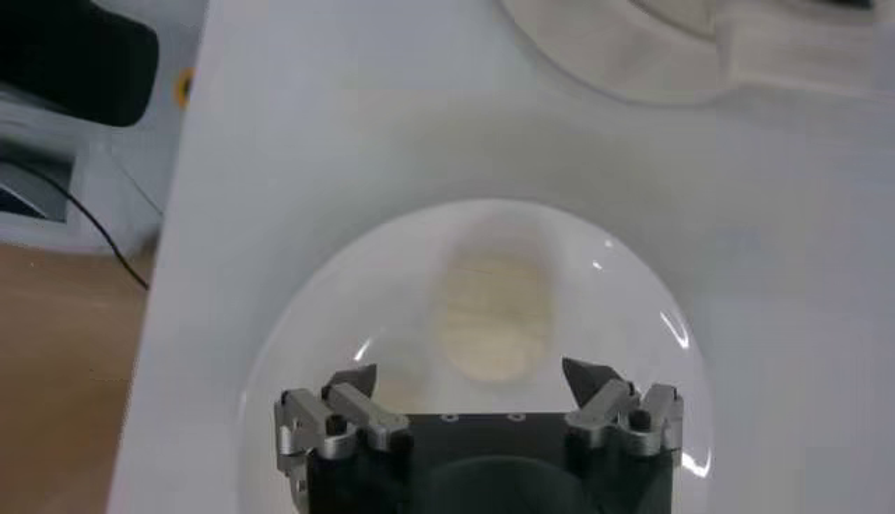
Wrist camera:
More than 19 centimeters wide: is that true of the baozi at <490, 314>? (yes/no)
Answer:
no
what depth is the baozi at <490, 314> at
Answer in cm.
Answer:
approx. 31.2 centimeters
